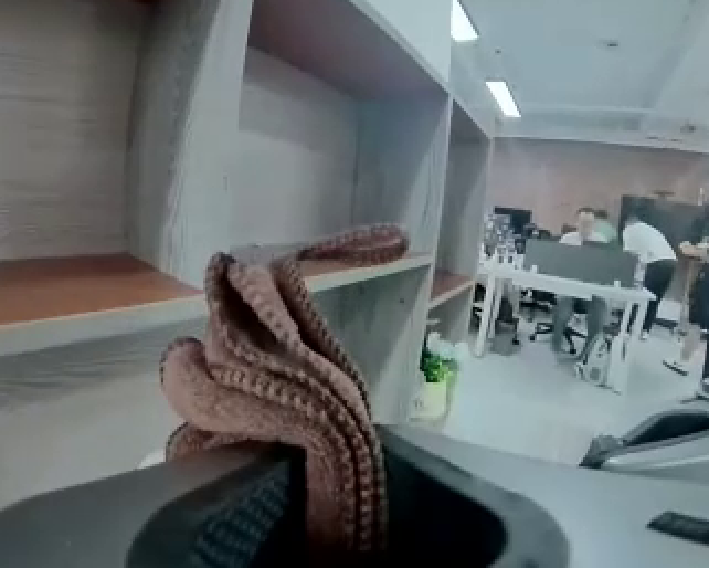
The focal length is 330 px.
which one closer to camera, the spot at [612, 65] or the spot at [405, 396]? -> Closer: the spot at [405, 396]
In three-dimensional space, how far apart are the spot at [140, 250] and the spot at [469, 474]? -> Around 24.5 centimeters, point to point.
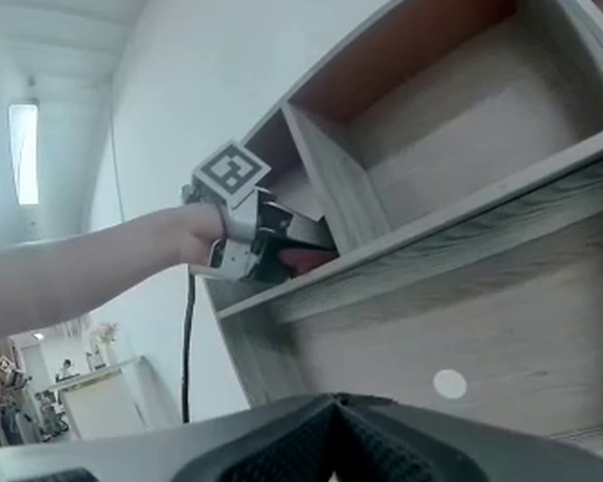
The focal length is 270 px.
which one closer to camera, the spot at [484, 129] or the spot at [134, 94]? -> Closer: the spot at [484, 129]
In three-dimensional space, how far apart are the spot at [376, 60] and the spot at [484, 129]? -> Around 16.0 centimeters, point to point.
